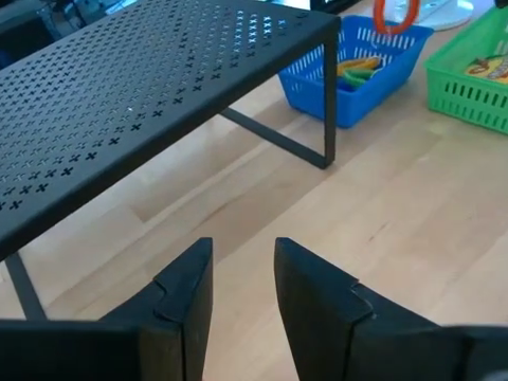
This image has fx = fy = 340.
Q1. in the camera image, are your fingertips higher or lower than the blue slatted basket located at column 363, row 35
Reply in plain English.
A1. In the camera image, the fingertips appear lower than the blue slatted basket located at column 363, row 35.

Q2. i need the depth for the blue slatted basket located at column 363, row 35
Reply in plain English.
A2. The estimated depth of the blue slatted basket located at column 363, row 35 from the camera is 44.6 centimeters.

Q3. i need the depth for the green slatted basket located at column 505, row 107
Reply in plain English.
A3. The estimated depth of the green slatted basket located at column 505, row 107 from the camera is 31.3 centimeters.

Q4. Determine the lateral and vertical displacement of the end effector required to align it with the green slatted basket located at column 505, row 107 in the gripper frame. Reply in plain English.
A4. To line the gripper up with the green slatted basket located at column 505, row 107 in its own frame, it should move 26.1 centimeters to the right and 2.4 centimeters up.

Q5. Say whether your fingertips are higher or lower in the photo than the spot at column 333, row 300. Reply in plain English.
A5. In the photo, the fingertips appear higher than the spot at column 333, row 300.

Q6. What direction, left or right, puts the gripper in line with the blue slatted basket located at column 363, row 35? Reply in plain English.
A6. The side of the gripper that the blue slatted basket located at column 363, row 35 is on is the right.

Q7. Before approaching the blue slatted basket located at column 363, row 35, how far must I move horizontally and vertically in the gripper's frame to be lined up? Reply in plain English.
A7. Aligning the claw with the blue slatted basket located at column 363, row 35 in gripper coordinates takes 18.9 centimeters to the right and 9.9 centimeters up.

